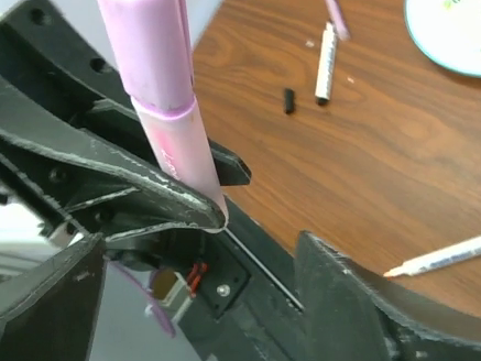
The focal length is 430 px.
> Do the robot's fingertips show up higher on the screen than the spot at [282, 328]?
Yes.
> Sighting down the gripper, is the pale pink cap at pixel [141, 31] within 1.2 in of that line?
No.
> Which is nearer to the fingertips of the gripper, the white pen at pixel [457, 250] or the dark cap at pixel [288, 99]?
white pen
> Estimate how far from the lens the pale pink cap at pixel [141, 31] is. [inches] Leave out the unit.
4.3
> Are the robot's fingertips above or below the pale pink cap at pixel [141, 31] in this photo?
Below.
